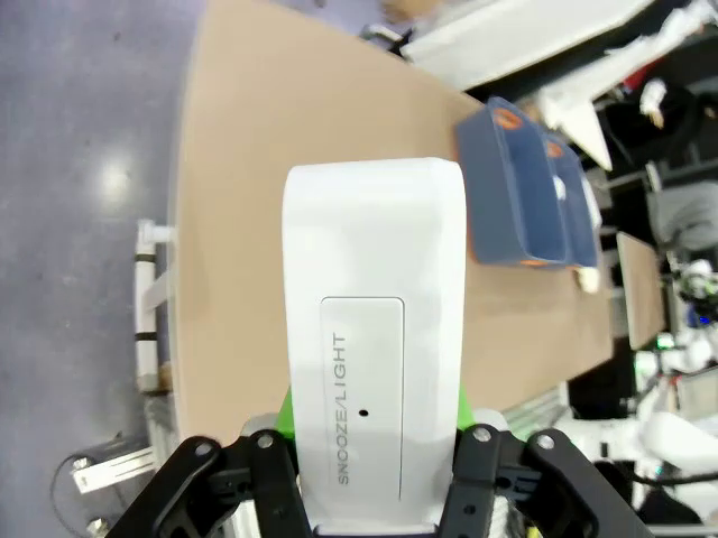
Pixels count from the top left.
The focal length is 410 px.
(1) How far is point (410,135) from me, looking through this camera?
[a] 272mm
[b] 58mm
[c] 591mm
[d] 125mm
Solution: c
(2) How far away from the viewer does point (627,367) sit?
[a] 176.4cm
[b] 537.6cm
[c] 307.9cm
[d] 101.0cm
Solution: a
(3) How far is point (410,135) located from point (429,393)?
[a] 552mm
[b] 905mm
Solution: a
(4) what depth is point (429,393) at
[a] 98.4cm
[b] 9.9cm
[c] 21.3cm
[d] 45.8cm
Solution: b
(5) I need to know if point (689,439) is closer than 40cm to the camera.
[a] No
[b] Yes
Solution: a
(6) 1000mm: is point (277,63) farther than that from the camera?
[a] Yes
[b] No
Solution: b
